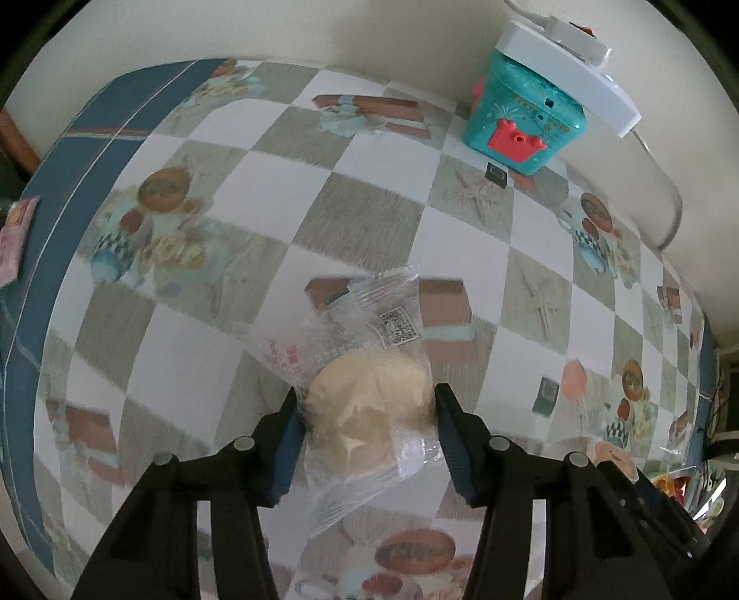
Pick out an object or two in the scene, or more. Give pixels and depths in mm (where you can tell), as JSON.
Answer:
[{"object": "pink packet", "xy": [16, 240]}, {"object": "clear plastic wrapper", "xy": [369, 401]}, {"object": "teal toy box", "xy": [524, 123], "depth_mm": 144}, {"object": "white power strip", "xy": [568, 69]}]

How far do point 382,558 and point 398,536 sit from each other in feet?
0.062

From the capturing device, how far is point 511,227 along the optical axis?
7.15 inches

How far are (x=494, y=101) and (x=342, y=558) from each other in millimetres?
311

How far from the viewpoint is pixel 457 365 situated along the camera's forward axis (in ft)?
0.504

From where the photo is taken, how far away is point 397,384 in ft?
0.327

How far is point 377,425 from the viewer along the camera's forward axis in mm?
98

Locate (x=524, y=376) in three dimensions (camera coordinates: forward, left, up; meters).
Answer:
(0.158, -0.100, -0.038)

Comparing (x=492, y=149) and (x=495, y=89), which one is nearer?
(x=495, y=89)

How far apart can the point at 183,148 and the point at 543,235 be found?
292 millimetres

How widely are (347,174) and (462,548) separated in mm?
257

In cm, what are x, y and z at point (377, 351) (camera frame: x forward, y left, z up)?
(10.2, -0.3, -1.2)

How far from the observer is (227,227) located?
0.496 feet

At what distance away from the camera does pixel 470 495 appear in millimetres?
62

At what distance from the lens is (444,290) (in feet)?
0.531

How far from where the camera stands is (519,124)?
0.147m

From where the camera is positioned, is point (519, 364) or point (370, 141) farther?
point (370, 141)
